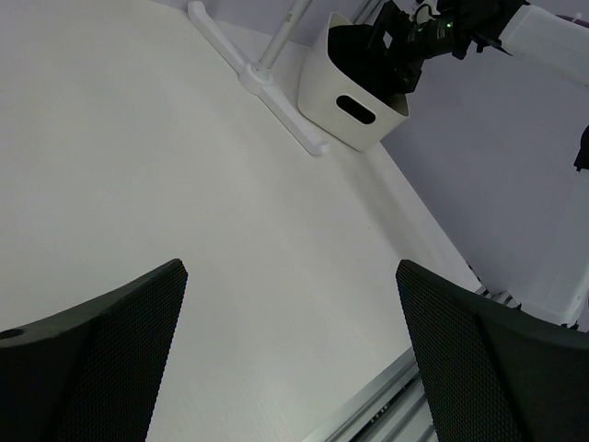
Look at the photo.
From the spot at x=156, y=26, how far is the spot at x=281, y=381 in mm? Answer in a sentence.
Answer: The real-world distance between the spot at x=156, y=26 and the spot at x=281, y=381 is approximately 575 mm.
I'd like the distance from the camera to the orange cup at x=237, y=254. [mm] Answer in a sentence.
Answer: This photo doesn't show any orange cup.
